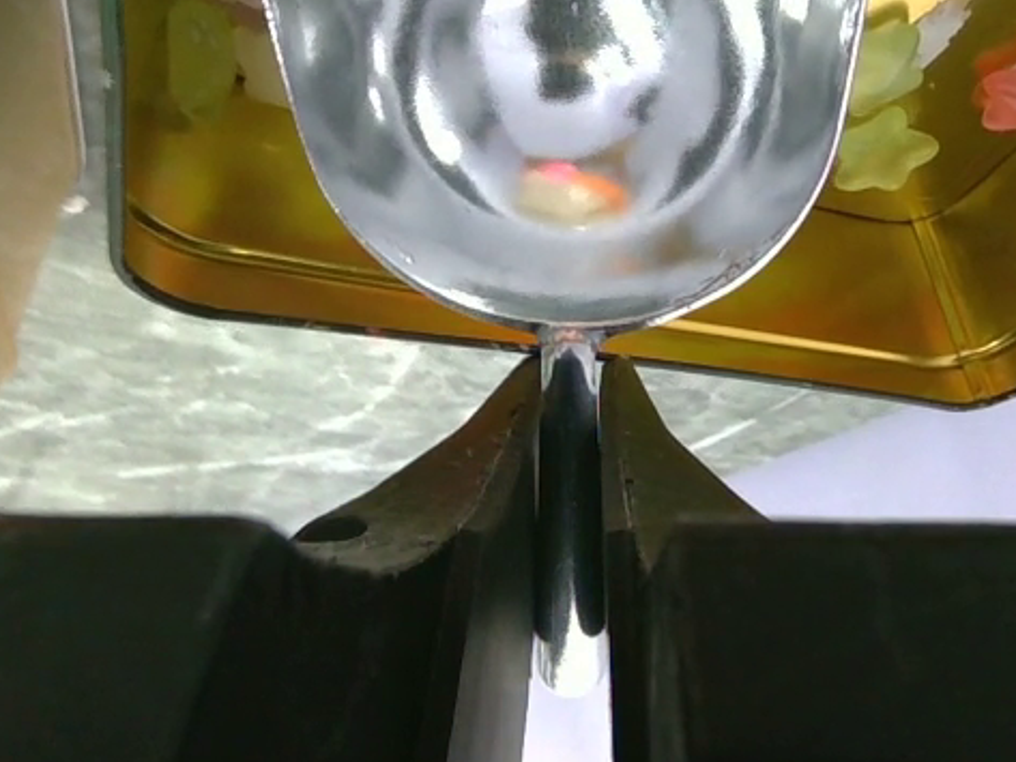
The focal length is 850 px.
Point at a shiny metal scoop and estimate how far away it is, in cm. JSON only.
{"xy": [568, 80], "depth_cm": 9.9}
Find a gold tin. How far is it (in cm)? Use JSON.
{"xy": [954, 286], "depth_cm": 20.3}
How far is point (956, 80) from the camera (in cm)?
15.9
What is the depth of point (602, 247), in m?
0.106
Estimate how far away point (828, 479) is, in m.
0.358
